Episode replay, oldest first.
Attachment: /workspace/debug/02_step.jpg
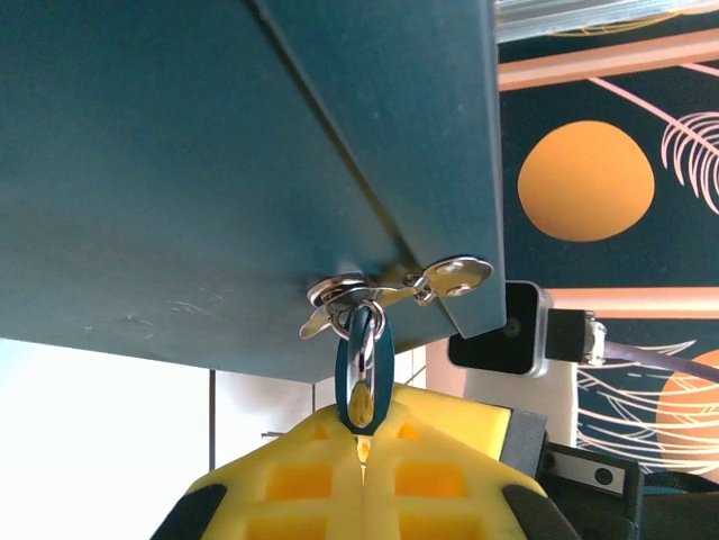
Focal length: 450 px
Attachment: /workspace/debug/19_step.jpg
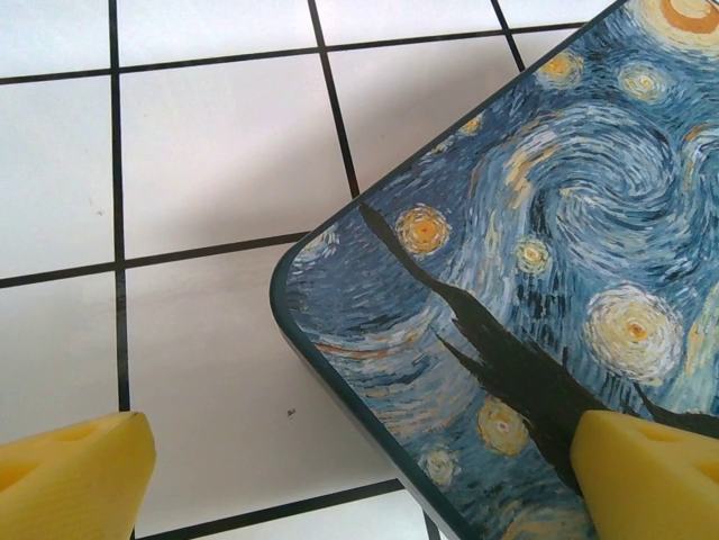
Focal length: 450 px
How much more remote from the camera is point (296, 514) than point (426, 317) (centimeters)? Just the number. 5.1
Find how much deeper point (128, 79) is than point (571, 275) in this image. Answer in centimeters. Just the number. 10.2
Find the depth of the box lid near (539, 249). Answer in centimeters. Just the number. 10.8
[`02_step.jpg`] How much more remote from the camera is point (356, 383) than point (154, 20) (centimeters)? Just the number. 5.3
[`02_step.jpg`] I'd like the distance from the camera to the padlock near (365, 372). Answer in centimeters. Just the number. 8.8
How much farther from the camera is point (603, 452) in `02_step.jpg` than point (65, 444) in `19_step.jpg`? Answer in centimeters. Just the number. 53.8
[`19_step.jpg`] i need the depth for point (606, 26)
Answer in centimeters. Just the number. 13.5
